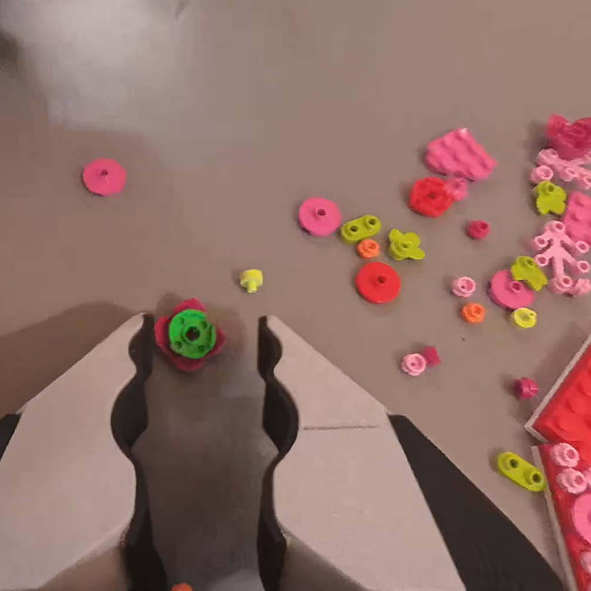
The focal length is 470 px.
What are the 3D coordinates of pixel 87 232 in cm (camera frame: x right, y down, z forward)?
(-7.7, -2.3, 16.8)

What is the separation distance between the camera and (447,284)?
0.635 feet

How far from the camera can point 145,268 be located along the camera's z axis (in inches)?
6.59

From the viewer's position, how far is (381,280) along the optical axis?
18.5 cm

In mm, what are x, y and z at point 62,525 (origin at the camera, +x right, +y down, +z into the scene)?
(-35, 35, 62)

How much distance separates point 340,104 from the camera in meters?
0.221

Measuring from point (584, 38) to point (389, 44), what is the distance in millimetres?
95

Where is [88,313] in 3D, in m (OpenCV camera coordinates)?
(-0.073, 0.006, 0.155)

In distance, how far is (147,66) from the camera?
207mm

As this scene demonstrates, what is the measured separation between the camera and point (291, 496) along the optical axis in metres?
0.074

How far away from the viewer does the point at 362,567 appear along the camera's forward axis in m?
0.064

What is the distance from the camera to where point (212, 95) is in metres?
0.208

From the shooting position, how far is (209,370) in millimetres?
157
